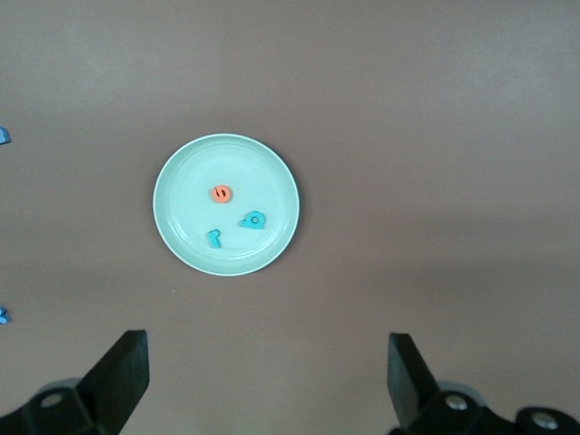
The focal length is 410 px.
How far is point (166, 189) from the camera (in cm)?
56.3
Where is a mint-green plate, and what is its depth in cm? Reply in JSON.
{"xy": [181, 229], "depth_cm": 58.0}
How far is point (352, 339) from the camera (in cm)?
62.0
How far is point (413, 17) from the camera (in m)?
0.544
